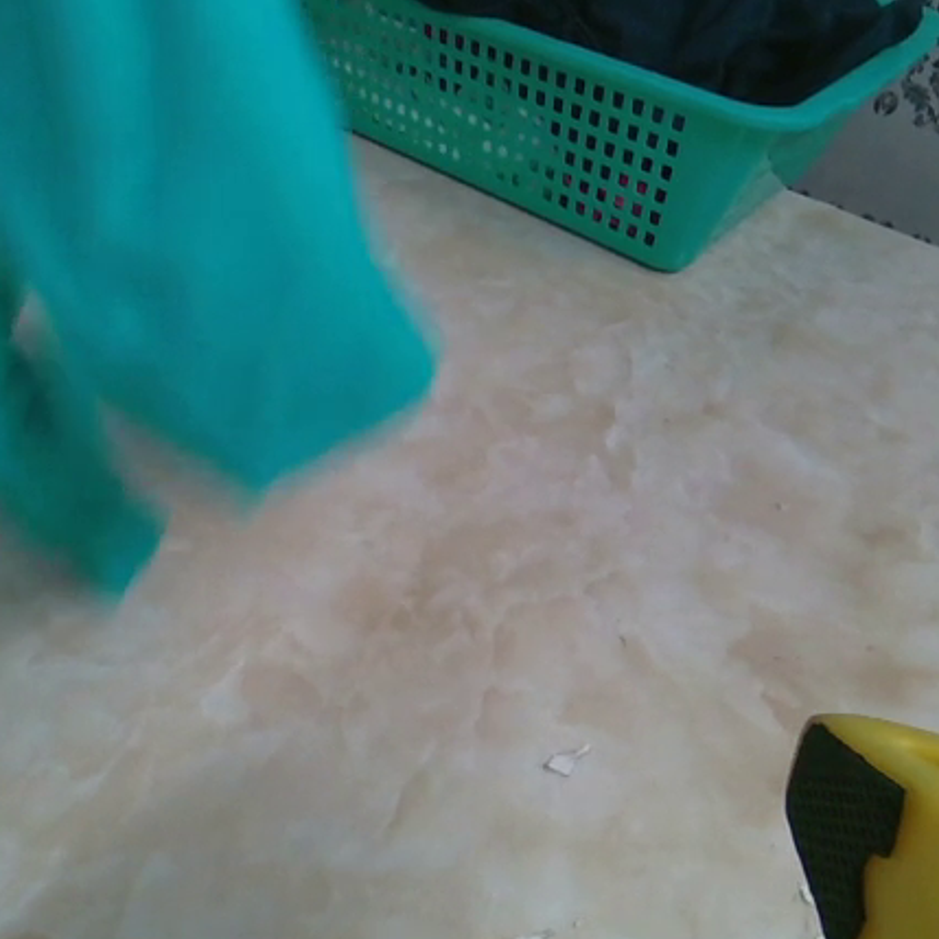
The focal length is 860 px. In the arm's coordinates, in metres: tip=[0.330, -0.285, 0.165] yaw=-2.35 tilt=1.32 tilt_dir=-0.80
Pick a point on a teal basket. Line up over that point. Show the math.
Teal basket: at (546, 123)
Where the gripper would land: below the picture
Gap right in the picture ~ 0.101 m
Gap up in the picture ~ 0.394 m
Picture right, in the arm's axes = (cos(yaw), sin(yaw)) = (cos(-2.35), sin(-2.35)) = (-0.703, -0.711)
Picture up, in the arm's axes = (-sin(yaw), cos(yaw)) = (0.711, -0.703)
Move = gap right * picture right + gap up * picture up = 0.101 * (-0.703, -0.711) + 0.394 * (0.711, -0.703) = (0.209, -0.349) m
Goal = tip + move = (0.330, -0.285) + (0.209, -0.349) = (0.539, -0.634) m
Length of the move = sqrt(0.209**2 + (-0.349)**2) = 0.407 m
Lined up before moving (within 0.02 m)? 0.407 >= 0.02, so no
